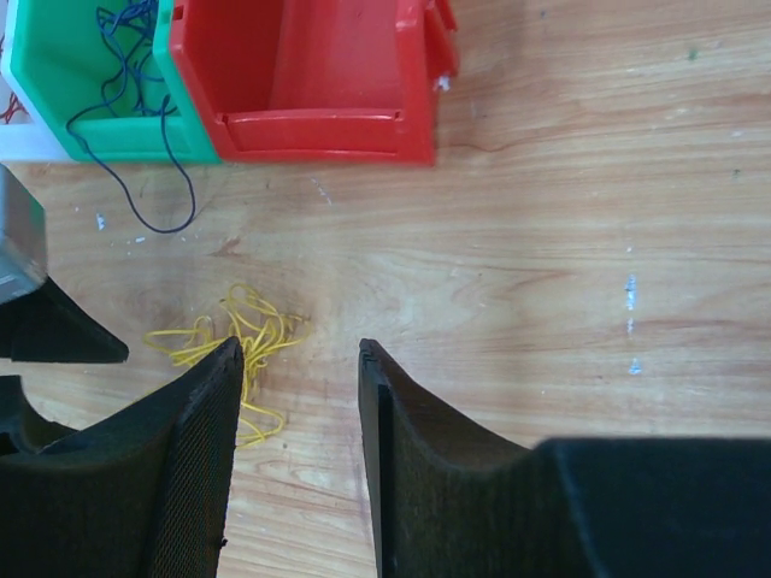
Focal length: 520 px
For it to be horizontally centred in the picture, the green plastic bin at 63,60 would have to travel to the right.
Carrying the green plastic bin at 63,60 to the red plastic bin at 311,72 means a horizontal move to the right in the frame.
